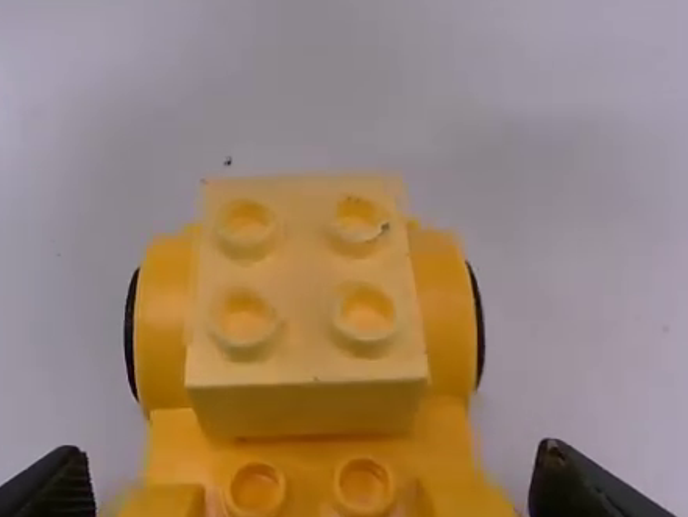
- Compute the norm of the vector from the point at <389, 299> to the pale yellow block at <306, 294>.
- 1.2 cm.
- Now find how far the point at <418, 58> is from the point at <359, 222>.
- 11.9 cm.
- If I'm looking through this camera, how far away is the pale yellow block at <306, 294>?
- 8.7 cm.
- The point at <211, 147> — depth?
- 16.8 cm.
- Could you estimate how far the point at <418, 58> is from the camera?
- 19.7 cm.
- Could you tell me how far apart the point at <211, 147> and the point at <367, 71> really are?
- 5.7 cm.
